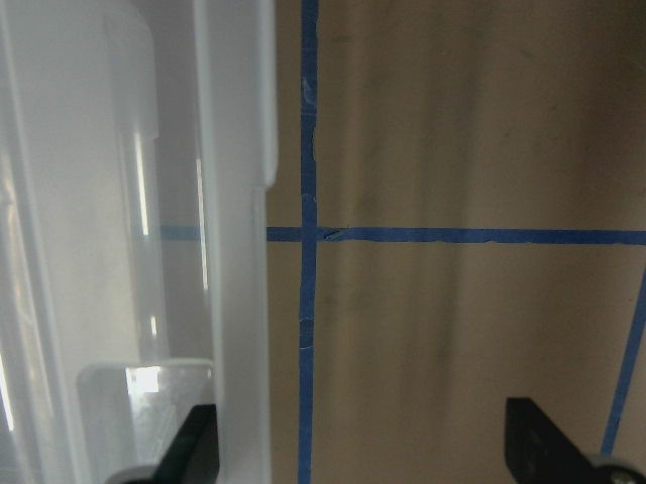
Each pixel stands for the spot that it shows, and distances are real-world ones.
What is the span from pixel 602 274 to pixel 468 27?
0.624 ft

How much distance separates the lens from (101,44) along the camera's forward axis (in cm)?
26.8

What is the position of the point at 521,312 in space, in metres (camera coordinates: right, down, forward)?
(0.139, 0.050, 0.332)

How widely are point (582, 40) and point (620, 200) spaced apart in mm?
106

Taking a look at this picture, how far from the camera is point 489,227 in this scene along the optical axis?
1.027ft

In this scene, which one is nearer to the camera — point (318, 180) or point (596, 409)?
point (318, 180)

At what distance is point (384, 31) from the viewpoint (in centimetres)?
27.6

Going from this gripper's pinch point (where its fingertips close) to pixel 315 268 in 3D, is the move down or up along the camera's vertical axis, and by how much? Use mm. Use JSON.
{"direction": "up", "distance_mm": 40}

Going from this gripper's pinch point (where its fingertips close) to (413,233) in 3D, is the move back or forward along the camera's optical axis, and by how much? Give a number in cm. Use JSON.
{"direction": "forward", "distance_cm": 15.3}

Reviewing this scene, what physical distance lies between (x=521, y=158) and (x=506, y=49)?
2.64 inches

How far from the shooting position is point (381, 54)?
28.0cm

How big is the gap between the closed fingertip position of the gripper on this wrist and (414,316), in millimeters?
178

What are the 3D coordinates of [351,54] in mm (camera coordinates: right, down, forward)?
(16, -112, 279)

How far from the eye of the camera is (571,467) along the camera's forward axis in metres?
0.11

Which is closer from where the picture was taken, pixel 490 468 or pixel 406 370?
pixel 406 370

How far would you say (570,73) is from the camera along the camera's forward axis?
0.29 m

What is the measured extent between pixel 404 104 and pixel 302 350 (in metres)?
0.18

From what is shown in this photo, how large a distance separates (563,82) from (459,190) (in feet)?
0.29

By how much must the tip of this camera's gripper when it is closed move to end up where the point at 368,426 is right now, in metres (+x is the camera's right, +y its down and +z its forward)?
(0.021, 0.082, 0.196)

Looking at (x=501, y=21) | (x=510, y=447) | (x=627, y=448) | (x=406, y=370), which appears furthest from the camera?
(x=627, y=448)

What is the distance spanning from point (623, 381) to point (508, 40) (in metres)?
0.26

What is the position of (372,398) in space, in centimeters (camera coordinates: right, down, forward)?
(3.6, 11.7, 34.9)

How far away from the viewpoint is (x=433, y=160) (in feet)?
0.98

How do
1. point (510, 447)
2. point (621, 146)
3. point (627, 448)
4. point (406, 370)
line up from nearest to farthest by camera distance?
point (510, 447) < point (621, 146) < point (406, 370) < point (627, 448)

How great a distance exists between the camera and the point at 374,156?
29.7 cm

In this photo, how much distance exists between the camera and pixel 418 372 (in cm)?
34.4

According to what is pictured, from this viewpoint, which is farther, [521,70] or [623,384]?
[623,384]
